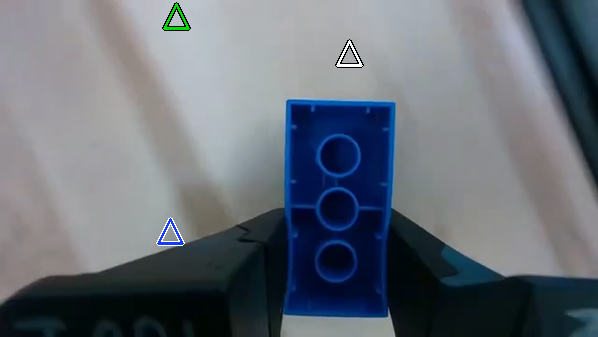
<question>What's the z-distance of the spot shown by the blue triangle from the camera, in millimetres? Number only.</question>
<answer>112</answer>
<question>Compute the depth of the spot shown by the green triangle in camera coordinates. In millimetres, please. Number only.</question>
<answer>107</answer>
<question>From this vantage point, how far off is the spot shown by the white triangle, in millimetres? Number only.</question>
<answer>105</answer>
